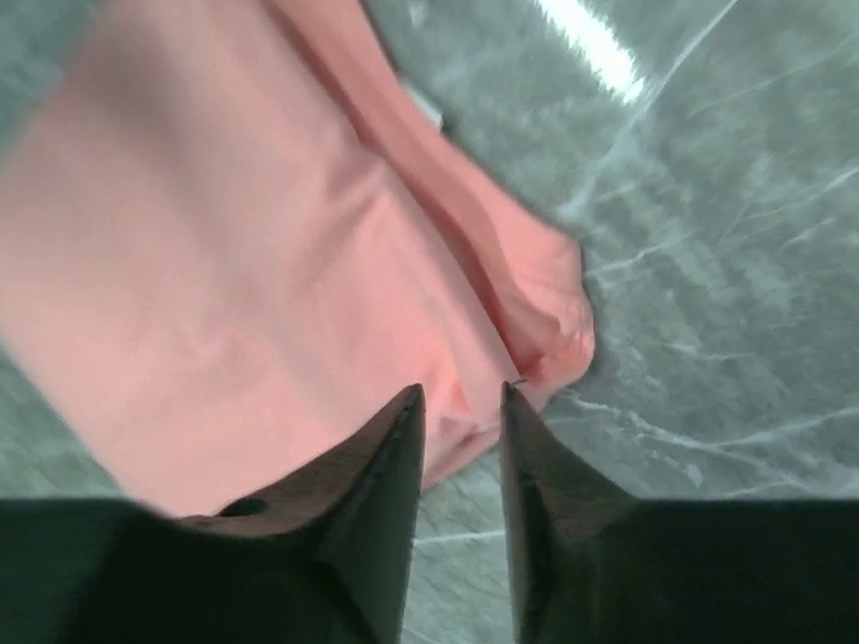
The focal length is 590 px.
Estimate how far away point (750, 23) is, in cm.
18.4
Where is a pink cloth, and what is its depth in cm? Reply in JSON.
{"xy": [241, 243], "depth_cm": 24.3}
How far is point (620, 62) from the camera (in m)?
0.198
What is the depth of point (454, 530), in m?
0.265
